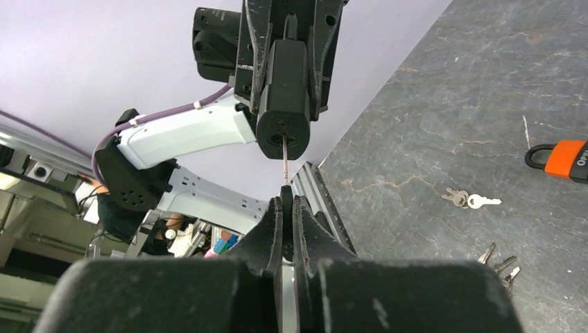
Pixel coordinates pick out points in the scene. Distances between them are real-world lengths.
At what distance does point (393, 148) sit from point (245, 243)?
54.9 centimetres

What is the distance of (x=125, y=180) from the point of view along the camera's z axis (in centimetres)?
41.2

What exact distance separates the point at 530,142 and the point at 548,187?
68mm

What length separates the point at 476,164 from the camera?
43.2cm

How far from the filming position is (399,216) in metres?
0.51

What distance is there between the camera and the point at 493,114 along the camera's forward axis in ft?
1.45

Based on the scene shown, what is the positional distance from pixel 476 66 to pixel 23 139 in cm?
96.0

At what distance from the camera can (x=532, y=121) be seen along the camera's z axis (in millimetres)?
392

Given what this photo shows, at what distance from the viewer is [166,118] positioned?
389 mm

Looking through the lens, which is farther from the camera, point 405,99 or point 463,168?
point 405,99

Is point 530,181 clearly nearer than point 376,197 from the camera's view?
Yes

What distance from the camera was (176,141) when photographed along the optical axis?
1.279 feet

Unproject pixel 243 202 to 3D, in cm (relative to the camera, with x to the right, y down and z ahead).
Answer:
(-8.6, 6.1, 51.8)

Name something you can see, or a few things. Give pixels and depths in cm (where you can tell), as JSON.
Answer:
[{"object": "black padlock", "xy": [283, 91], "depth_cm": 14.8}, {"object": "thin key blade", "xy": [285, 161]}]

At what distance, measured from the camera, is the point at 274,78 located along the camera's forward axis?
151 mm

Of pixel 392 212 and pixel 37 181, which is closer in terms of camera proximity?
pixel 392 212

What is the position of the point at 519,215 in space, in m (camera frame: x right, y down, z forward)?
(0.273, 0.057, 0.356)

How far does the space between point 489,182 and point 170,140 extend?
43.0 centimetres
